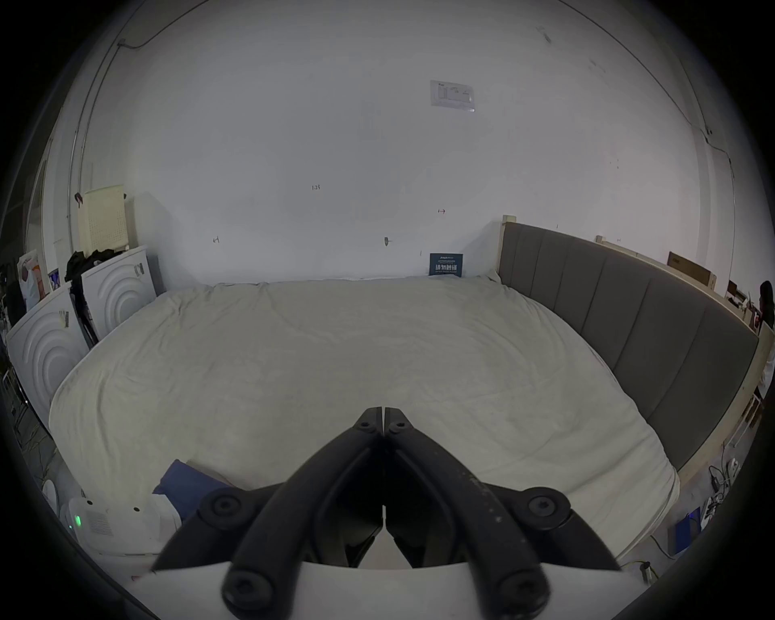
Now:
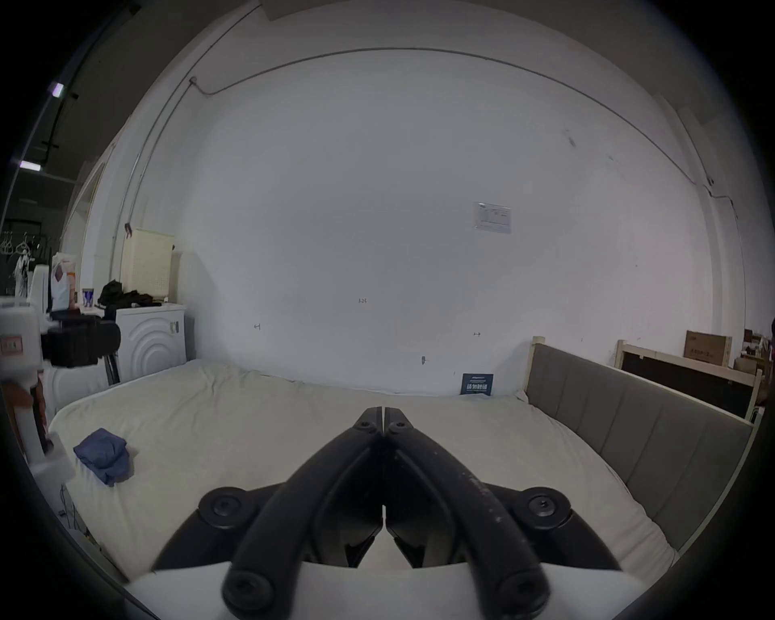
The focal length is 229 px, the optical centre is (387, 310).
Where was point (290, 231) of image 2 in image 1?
[234, 136]
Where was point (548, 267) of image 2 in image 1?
[517, 147]
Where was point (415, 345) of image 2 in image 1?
[375, 226]
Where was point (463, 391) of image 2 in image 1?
[431, 272]
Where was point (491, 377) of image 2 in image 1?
[460, 257]
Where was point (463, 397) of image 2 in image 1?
[432, 278]
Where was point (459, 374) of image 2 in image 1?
[426, 254]
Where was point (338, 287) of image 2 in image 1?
[289, 178]
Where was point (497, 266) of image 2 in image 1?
[459, 142]
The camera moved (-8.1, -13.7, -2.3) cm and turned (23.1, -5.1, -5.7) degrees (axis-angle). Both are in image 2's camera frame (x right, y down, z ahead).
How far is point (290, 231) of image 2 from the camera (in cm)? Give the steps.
In image 1: (234, 136)
Lens distortion: too large to triangulate
Depth by eye ~ 119.1 cm
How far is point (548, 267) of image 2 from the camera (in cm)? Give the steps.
In image 1: (517, 147)
Lens distortion: too large to triangulate
Depth by eye ~ 108.7 cm
